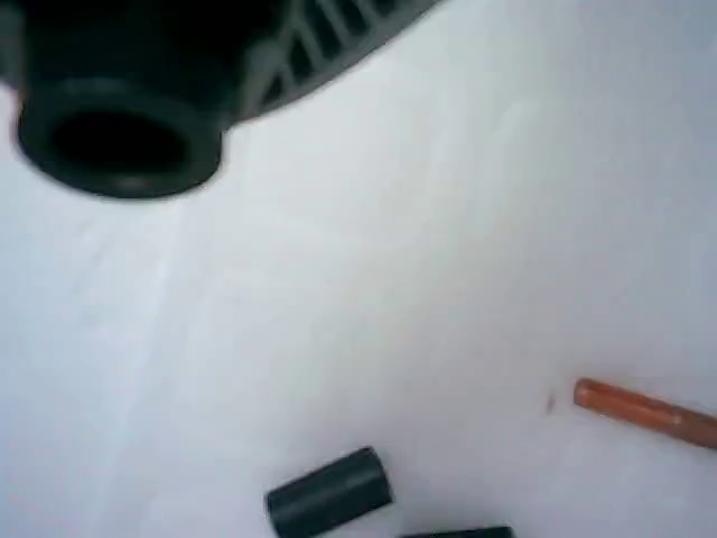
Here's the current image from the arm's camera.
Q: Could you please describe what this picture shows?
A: A blurry view of a pale surface shows a short dark cylinder and part of another dark object at the bottom, a thin rod at the right, and a dark part with a round opening and a slatted piece at the top left.
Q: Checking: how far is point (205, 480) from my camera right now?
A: 29.1 cm
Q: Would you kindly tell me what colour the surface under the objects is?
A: The surface is white, with a slightly bluish-grey tint in places.
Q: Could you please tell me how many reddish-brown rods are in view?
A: Just one
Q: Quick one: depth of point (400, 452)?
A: 30.4 cm
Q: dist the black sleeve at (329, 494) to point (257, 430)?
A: 5.6 cm
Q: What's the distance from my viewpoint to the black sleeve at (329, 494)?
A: 28.3 cm
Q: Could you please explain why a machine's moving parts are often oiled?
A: Oil reduces friction between the parts, so they move smoothly and wear out more slowly.
